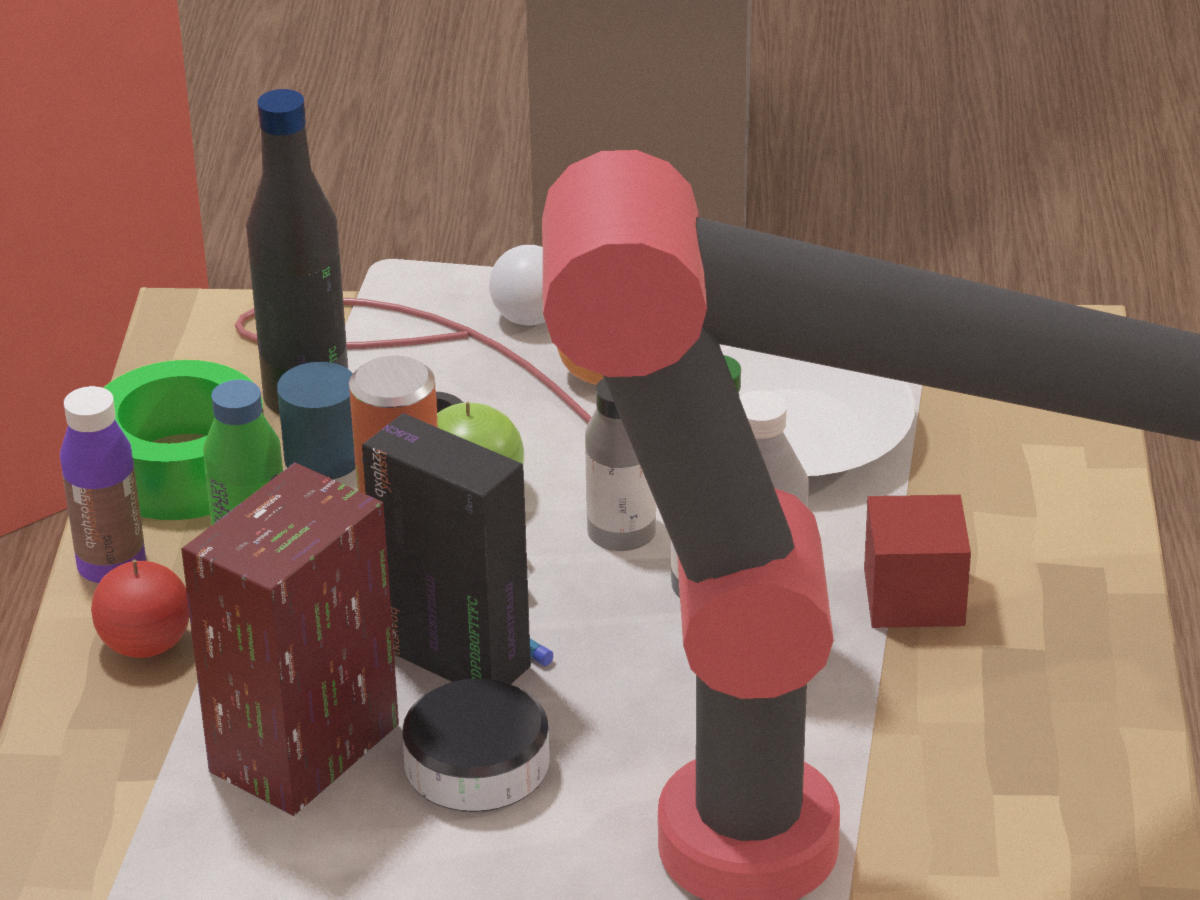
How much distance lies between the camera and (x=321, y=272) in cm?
200.2

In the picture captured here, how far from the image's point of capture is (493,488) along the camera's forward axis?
5.716 feet

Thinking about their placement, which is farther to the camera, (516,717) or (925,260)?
(925,260)

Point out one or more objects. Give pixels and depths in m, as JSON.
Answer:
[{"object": "can", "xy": [476, 745], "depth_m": 1.746}, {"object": "bottle", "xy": [292, 251], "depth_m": 1.984}]

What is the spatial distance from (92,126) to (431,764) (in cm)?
150.2

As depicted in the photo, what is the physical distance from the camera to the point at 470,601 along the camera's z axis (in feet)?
5.878

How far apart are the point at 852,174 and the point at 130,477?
6.828 ft

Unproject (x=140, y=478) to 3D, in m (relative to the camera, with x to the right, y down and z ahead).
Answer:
(-0.297, 0.018, 1.961)

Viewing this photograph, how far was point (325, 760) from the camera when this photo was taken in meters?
1.758

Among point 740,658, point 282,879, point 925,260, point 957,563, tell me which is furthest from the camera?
point 925,260

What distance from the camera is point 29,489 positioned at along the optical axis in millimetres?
3267

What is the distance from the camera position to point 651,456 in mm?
1529

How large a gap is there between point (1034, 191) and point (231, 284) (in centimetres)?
100.9

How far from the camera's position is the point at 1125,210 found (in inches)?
148.48

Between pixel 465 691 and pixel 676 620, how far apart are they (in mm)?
168

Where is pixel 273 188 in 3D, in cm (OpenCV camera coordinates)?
(-21.2, -17.0, 197.2)

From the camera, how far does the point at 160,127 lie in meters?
3.140

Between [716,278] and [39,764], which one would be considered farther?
[39,764]
